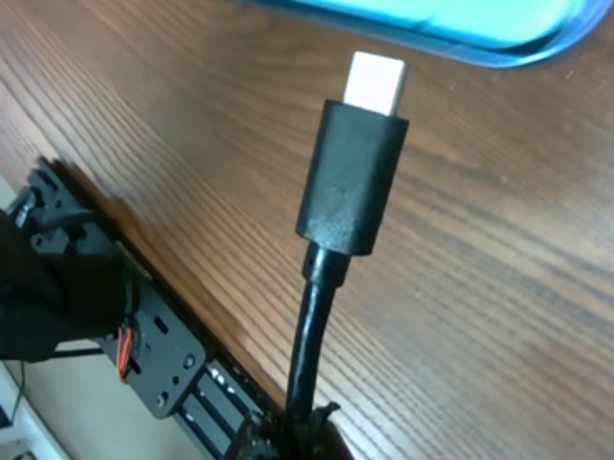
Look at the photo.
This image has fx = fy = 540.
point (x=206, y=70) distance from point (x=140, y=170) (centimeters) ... 9.7
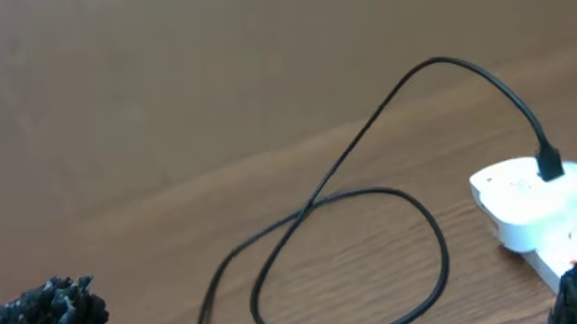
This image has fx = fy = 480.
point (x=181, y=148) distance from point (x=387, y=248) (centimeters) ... 35.0
